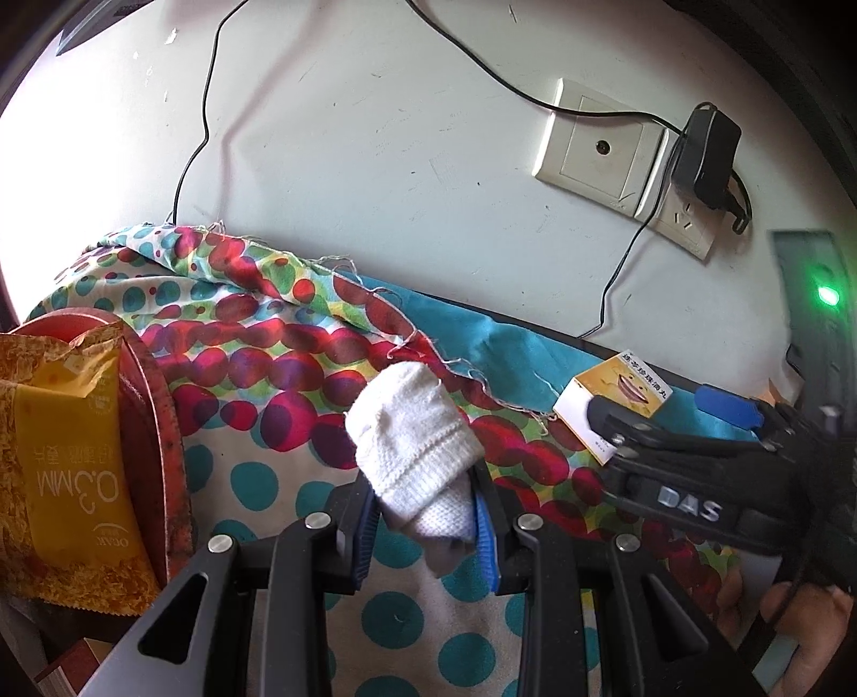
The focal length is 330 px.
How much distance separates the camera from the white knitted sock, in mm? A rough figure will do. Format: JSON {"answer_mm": 94}
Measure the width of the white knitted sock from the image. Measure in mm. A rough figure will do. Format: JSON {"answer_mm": 35}
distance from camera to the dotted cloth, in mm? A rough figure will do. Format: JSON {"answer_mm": 169}
